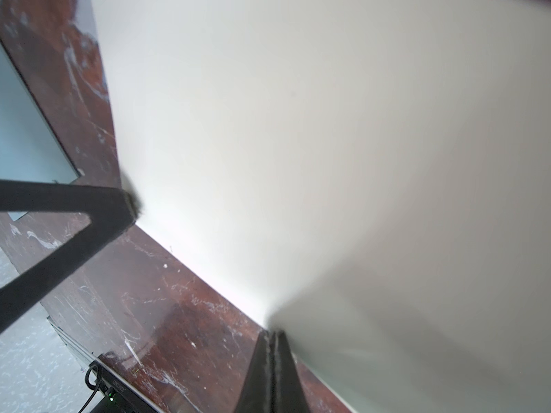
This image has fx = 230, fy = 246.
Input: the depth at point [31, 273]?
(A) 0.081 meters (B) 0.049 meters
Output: (A) 0.081 meters
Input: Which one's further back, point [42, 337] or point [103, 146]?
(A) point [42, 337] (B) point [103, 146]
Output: (A) point [42, 337]
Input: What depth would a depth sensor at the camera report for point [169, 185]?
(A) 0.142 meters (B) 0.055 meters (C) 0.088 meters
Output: (C) 0.088 meters
